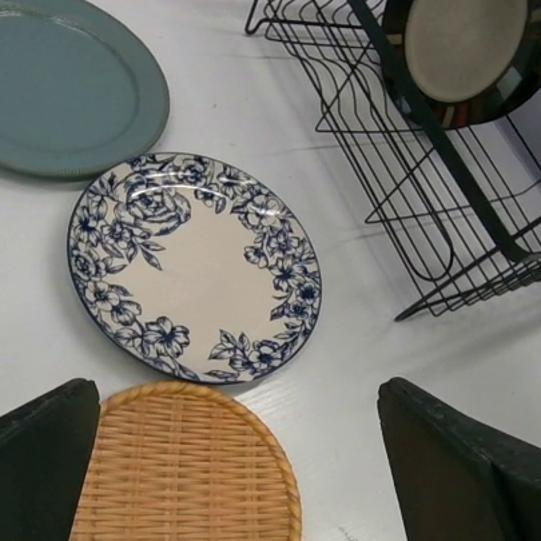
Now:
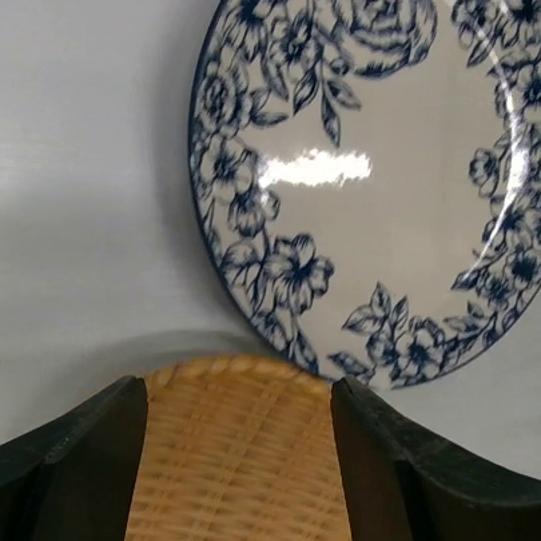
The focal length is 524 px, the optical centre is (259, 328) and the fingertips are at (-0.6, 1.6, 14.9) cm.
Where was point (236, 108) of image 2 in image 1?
[97, 268]
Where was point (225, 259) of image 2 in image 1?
[116, 335]
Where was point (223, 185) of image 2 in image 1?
[103, 303]
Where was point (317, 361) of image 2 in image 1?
[197, 376]
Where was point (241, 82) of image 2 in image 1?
[94, 256]
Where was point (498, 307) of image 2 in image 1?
[303, 318]
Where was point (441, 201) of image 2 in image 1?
[237, 277]
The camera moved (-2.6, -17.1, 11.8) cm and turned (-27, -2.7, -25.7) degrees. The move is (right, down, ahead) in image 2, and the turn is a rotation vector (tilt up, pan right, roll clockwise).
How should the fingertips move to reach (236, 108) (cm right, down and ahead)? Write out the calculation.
Match in image 1: (97, 268)
Lens distortion: small
Without the rotation = (97, 268) rotated by (27, 2.7, 25.7) degrees = (204, -87)
Disparity in y = -87 - 108 = -195 px
Pixels from centre = -87 - 328 = -415 px
Depth = (focal length × move down - pixels from centre × move ahead) / disparity = (524 × (-17.1) - (-415) × 11.8) / (-195) = (-8960.4 - (-4897)) / (-195) = -4063.4 / (-195) = 20.8 cm
Right of the camera = (x - centre x) × depth / focal length = (236 - 259) × 20.8 / 524 = -0.9 cm
Down from the camera = (y - centre y) × depth / focal length = (108 - 328) × 20.8 / 524 = -8.7 cm
From the fingertips = (right, down, depth) - fingertips = (-0.9, -8.7, 20.8) - (-0.6, 1.6, 14.9) = (-0.3, -10.3, 5.9) cm
Would closing now pinch that exact spot? no
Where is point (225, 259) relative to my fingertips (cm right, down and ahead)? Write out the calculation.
Match in image 1: (116, 335)
Lens distortion: small
Without the rotation = (116, 335) rotated by (27, 2.7, 25.7) degrees = (196, 10)
Disparity in y = 10 - 259 = -249 px
Pixels from centre = 10 - 328 = -318 px
Depth = (focal length × move down - pixels from centre × move ahead) / disparity = (524 × (-17.1) - (-318) × 11.8) / (-249) = (-8960.4 - (-3752.4)) / (-249) = -5208 / (-249) = 20.9 cm
Right of the camera = (x - centre x) × depth / focal length = (225 - 259) × 20.9 / 524 = -1.4 cm
Down from the camera = (y - centre y) × depth / focal length = (259 - 328) × 20.9 / 524 = -2.8 cm
From the fingertips = (right, down, depth) - fingertips = (-1.4, -2.8, 20.9) - (-0.6, 1.6, 14.9) = (-0.8, -4.4, 6.0) cm
Would closing now pinch that exact spot? no
